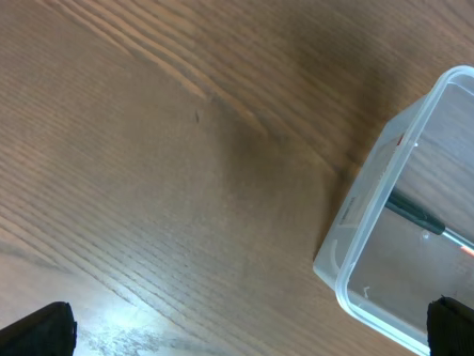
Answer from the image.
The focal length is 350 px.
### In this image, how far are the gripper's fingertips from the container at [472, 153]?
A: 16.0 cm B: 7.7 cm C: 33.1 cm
C: 33.1 cm

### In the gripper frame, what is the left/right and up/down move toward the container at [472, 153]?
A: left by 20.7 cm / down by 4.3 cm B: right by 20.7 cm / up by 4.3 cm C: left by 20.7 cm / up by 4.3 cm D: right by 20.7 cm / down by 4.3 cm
D: right by 20.7 cm / down by 4.3 cm

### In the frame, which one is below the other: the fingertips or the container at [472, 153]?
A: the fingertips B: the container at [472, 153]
A: the fingertips

